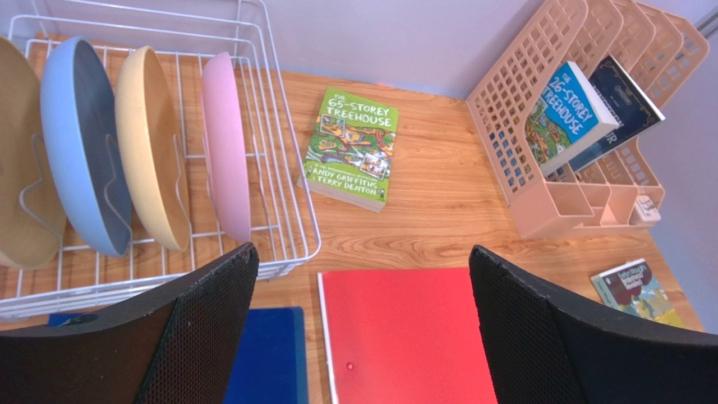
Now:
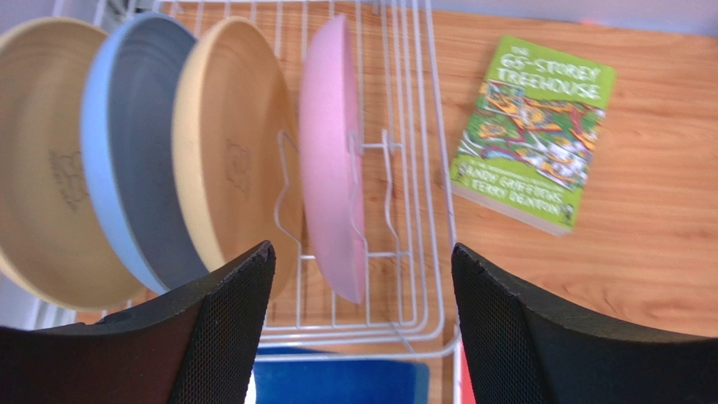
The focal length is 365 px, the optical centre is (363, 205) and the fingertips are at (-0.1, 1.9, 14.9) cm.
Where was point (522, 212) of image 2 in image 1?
[353, 195]
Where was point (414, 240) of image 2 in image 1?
[282, 222]
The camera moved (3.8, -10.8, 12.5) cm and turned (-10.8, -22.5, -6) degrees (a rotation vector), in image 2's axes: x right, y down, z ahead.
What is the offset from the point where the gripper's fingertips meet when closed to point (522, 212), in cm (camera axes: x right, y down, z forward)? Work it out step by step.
Same point in image 1: (353, 195)
Lens distortion: small
Corrected for the turn = (353, 195) rotated by (10.8, 22.5, 6) degrees = (510, 128)
Shift in y = 128 - 212 = -84 px
Pixels from centre = 128 - 205 = -77 px
Depth = (focal length × move down - pixels from centre × move ahead) / shift = (365 × (-10.8) - (-77) × 12.5) / (-84) = (-3942 - (-962.5)) / (-84) = -2979.5 / (-84) = 35.5 cm
Right of the camera = (x - centre x) × depth / focal length = (522 - 363) × 35.5 / 365 = 15.5 cm
Down from the camera = (y - centre y) × depth / focal length = (212 - 205) × 35.5 / 365 = 0.7 cm
Offset = (right, down, depth) - fingertips = (15.5, 0.7, 35.5) - (-0.1, 1.9, 14.9) = (15.6, -1.2, 20.6) cm
Between the fingers? no
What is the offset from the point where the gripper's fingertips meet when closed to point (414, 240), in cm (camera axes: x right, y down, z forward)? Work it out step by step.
Same point in image 1: (282, 222)
Lens distortion: small
Corrected for the turn = (282, 222) rotated by (10.8, 22.5, 6) degrees = (430, 151)
Shift in y = 151 - 240 = -89 px
Pixels from centre = 151 - 205 = -54 px
Depth = (focal length × move down - pixels from centre × move ahead) / shift = (365 × (-10.8) - (-54) × 12.5) / (-89) = (-3942 - (-675)) / (-89) = -3267 / (-89) = 36.7 cm
Right of the camera = (x - centre x) × depth / focal length = (414 - 363) × 36.7 / 365 = 5.1 cm
Down from the camera = (y - centre y) × depth / focal length = (240 - 205) × 36.7 / 365 = 3.5 cm
Offset = (right, down, depth) - fingertips = (5.1, 3.5, 36.7) - (-0.1, 1.9, 14.9) = (5.2, 1.6, 21.8) cm
Between the fingers? no
